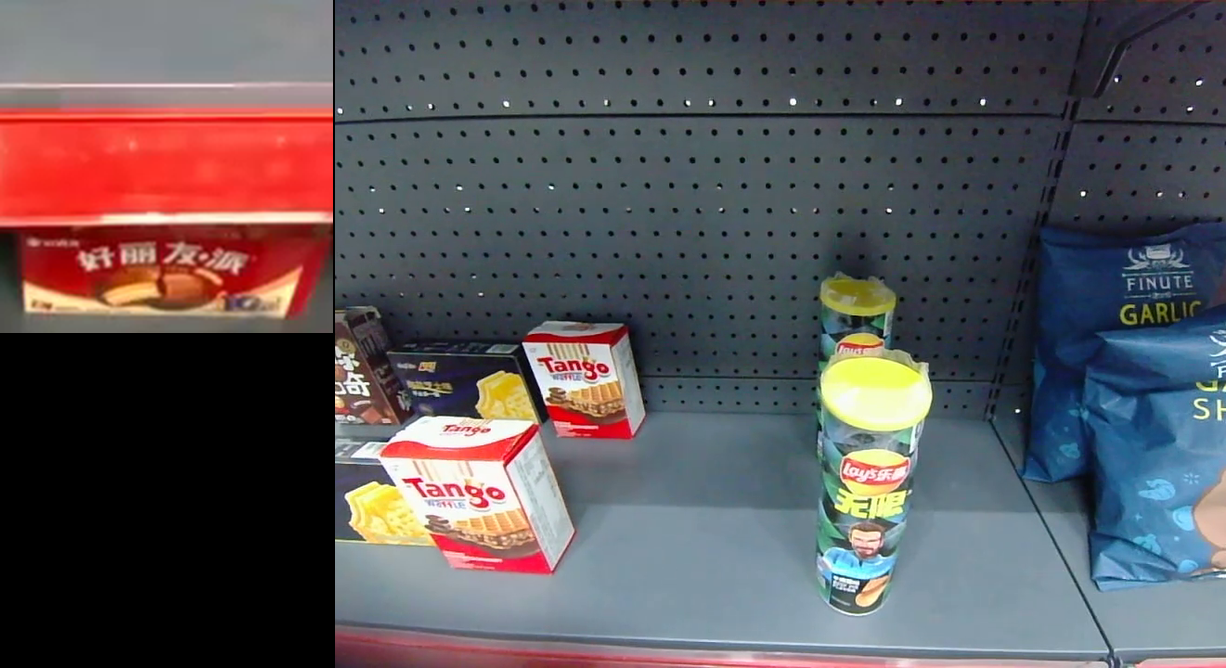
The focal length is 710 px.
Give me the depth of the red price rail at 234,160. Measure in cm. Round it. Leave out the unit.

25

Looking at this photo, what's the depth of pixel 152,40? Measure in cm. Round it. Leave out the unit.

26

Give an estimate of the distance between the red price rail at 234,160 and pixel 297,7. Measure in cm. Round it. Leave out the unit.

8

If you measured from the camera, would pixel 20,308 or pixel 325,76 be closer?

pixel 325,76

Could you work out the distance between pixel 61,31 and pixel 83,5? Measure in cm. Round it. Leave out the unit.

2

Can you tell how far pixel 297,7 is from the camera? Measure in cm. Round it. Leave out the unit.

29

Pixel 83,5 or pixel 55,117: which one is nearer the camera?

pixel 55,117

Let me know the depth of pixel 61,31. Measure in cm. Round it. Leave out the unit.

26

